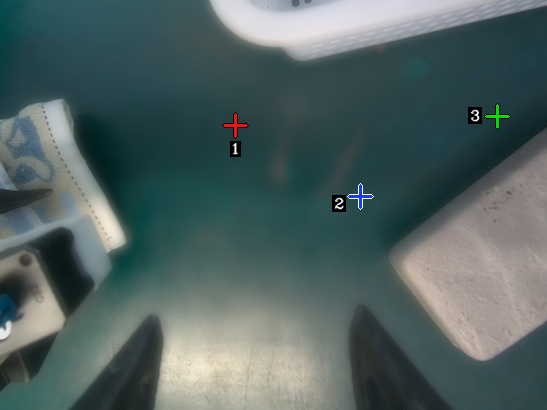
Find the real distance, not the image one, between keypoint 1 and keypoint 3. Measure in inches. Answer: 7.2 in
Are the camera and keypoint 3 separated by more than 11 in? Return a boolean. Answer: False
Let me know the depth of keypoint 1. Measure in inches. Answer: 8.5 in
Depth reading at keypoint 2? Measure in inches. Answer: 8.4 in
